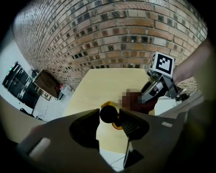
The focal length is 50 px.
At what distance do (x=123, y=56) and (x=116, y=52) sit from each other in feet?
0.248

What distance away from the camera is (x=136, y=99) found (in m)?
0.180

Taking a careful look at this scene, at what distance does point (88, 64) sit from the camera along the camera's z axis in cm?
54.1

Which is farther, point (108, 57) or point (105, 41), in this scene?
point (108, 57)

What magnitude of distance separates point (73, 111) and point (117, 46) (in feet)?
1.919

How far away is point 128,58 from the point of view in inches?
15.62

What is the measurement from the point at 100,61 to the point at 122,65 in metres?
0.217

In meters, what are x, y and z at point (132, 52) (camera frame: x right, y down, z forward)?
(0.193, -0.262, 0.344)

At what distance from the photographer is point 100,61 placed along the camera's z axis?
0.485m

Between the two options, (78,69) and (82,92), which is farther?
(78,69)

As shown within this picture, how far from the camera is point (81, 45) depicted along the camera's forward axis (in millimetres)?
365

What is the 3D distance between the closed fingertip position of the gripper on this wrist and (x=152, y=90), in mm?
138

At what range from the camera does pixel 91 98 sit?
0.336m

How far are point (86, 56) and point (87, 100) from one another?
1.390 ft

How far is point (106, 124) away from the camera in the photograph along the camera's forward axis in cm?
22.3

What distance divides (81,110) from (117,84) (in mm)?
312

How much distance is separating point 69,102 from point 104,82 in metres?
0.338

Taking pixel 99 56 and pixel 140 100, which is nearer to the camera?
pixel 140 100

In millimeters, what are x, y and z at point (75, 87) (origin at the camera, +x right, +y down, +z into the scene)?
(-858, 74, 1189)

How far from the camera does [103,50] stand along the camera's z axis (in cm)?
38.5

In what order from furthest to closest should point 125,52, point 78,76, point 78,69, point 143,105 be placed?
1. point 78,76
2. point 78,69
3. point 125,52
4. point 143,105

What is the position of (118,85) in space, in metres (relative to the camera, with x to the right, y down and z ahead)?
(0.074, 0.003, 0.360)

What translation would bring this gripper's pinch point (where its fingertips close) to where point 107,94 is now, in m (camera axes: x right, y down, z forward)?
(-0.016, 0.008, 0.224)

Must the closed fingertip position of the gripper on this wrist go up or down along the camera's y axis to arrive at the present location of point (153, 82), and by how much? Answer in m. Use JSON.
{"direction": "up", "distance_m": 0.060}

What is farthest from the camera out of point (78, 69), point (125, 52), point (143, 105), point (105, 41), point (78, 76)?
point (78, 76)

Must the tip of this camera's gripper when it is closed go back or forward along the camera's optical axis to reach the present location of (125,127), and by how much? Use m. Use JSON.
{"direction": "back", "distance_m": 0.039}

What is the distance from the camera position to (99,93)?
35.0 centimetres
